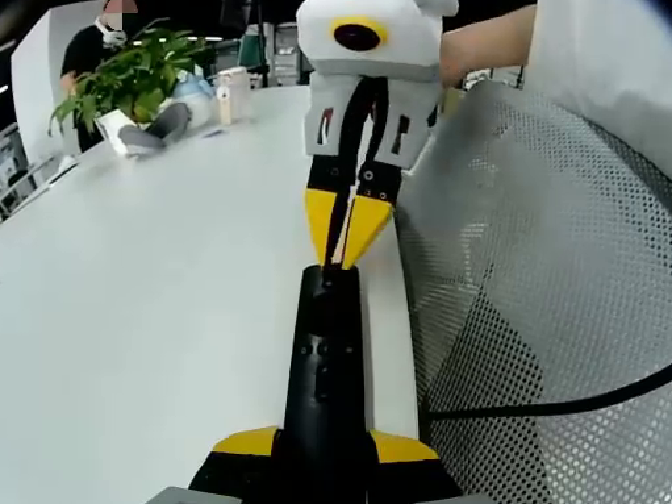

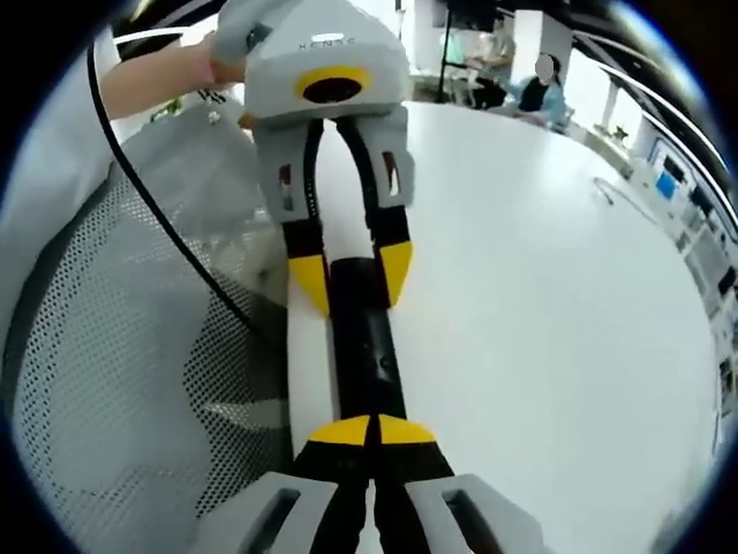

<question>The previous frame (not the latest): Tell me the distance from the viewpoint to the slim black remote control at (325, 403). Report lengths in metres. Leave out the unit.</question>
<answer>0.110</answer>
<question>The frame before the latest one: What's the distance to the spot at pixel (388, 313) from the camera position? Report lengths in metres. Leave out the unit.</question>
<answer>0.173</answer>
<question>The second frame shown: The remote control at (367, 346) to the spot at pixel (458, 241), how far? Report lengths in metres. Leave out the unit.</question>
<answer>0.136</answer>
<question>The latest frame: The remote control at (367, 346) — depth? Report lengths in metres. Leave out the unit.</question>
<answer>0.143</answer>
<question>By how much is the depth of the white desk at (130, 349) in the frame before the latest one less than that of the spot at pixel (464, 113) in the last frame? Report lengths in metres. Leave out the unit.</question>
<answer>0.352</answer>
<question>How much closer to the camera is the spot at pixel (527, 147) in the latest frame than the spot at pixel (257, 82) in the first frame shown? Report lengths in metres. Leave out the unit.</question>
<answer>1.072</answer>
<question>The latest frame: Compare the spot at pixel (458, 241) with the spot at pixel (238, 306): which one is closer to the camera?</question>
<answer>spot at pixel (238, 306)</answer>
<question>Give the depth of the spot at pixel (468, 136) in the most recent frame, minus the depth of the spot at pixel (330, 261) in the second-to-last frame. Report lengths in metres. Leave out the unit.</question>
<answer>0.202</answer>
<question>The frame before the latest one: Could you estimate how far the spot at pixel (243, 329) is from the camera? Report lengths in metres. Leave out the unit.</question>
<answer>0.161</answer>
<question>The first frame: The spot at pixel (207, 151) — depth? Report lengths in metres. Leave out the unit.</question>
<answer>0.431</answer>
